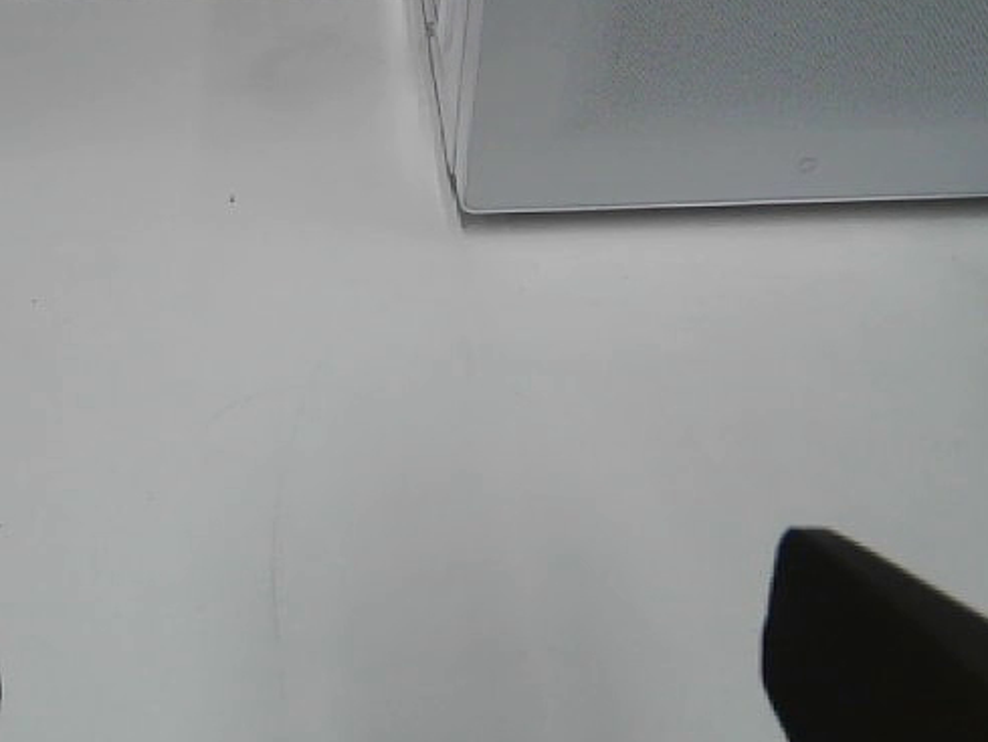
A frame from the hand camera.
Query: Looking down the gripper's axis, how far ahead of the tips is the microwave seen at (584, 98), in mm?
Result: about 404 mm
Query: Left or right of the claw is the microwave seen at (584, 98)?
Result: right
